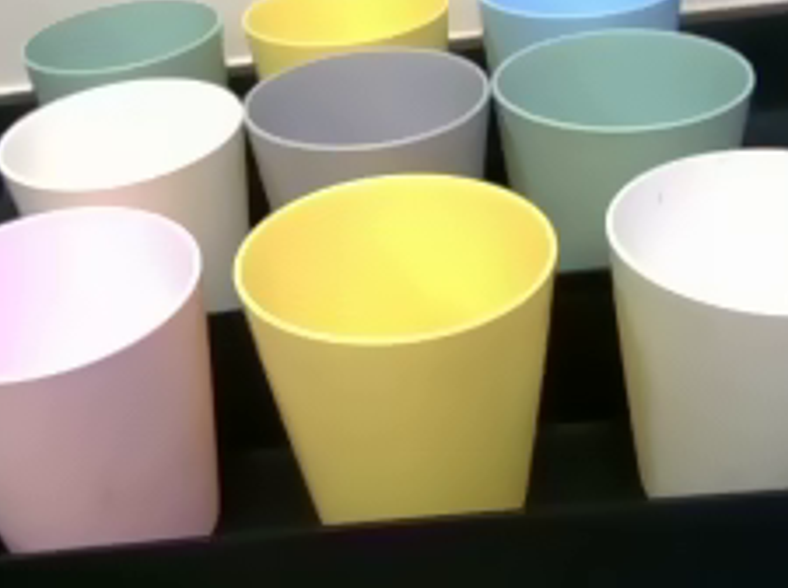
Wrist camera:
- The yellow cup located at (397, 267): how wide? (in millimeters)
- Probably around 63 millimeters.
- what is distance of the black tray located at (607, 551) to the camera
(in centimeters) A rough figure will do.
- The black tray located at (607, 551) sits about 27 centimeters away.
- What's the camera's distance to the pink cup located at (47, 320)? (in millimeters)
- It's about 298 millimeters away.
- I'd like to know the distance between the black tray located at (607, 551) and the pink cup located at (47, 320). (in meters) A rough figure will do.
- It's about 0.15 meters.
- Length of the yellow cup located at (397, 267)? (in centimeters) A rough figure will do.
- My estimate is 9 centimeters.
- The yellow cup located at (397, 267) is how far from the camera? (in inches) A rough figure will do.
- Roughly 12 inches.
